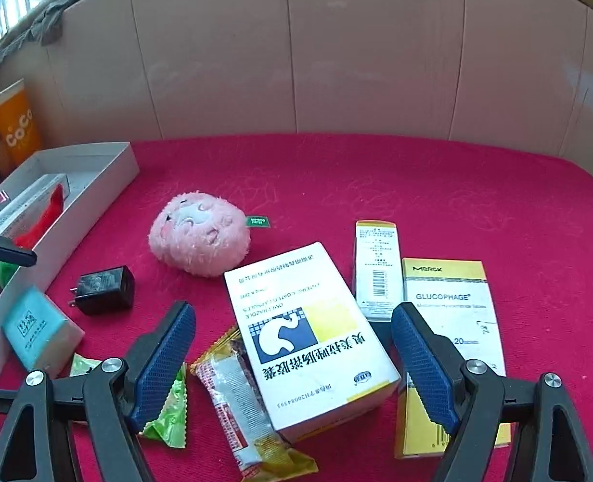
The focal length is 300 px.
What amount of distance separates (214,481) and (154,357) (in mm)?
89

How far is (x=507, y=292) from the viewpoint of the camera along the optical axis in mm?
169

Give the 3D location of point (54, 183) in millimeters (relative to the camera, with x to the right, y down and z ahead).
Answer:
(-283, -65, 257)

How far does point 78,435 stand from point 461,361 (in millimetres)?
205

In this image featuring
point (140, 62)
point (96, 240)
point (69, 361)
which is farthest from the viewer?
point (140, 62)

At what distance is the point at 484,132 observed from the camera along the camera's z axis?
30.5 centimetres

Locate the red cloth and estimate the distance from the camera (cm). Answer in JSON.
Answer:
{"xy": [537, 216], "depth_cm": 21.7}

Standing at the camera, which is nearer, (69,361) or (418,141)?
(69,361)

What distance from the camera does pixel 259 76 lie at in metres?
0.306

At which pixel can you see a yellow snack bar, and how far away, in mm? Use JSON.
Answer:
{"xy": [249, 404], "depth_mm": 118}

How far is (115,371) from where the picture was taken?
0.221 ft

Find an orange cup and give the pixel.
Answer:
[15,124]

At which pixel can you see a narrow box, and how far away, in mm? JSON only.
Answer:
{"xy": [376, 264], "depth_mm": 153}

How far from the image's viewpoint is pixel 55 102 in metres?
0.336

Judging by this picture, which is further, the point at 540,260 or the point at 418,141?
the point at 418,141

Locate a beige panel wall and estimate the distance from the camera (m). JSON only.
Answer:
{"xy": [345, 38], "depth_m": 0.262}

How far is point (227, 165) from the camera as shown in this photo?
308 mm

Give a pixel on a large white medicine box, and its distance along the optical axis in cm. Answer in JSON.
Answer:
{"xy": [311, 336], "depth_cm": 11.3}

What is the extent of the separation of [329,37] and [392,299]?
0.911 ft

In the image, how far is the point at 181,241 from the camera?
17.7 centimetres

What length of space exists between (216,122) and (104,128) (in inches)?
7.90

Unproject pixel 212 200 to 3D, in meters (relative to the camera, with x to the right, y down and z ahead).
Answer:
(-0.058, -0.028, 0.197)

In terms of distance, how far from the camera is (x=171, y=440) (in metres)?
0.115
